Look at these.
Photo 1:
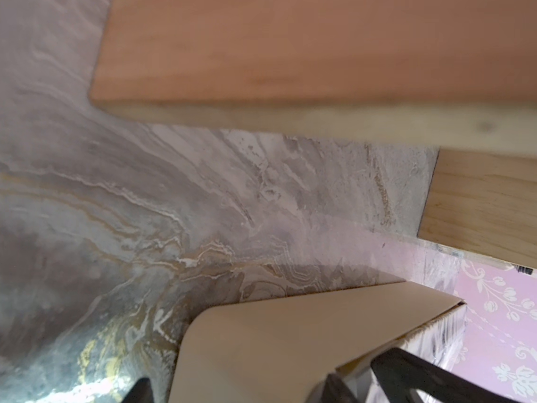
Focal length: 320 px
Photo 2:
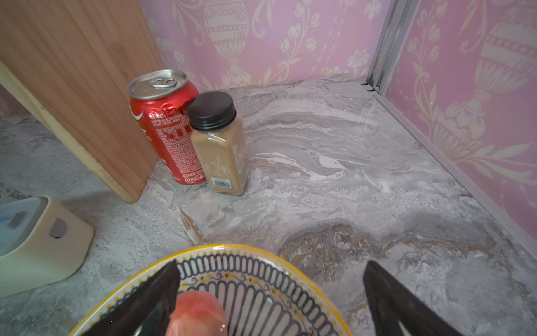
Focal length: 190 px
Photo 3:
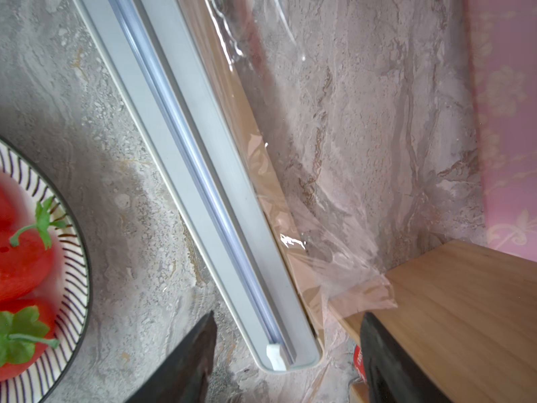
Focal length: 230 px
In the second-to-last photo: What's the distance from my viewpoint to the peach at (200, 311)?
The peach at (200, 311) sits about 4.6 in away.

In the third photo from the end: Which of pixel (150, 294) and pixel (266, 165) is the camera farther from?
pixel (266, 165)

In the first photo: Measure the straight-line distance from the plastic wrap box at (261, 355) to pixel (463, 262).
roughly 32.1 in

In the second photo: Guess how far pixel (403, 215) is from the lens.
That's 8.0 in.

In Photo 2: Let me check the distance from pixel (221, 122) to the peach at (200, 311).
Roughly 5.0 in.

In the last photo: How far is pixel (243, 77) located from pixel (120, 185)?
Roughly 4.9 in in a straight line.

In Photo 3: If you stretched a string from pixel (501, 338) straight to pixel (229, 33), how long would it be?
11.7 in

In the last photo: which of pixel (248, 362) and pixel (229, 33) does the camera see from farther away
Pixel (248, 362) is farther.

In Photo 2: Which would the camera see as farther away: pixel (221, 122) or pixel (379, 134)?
Pixel (379, 134) is the farther one.

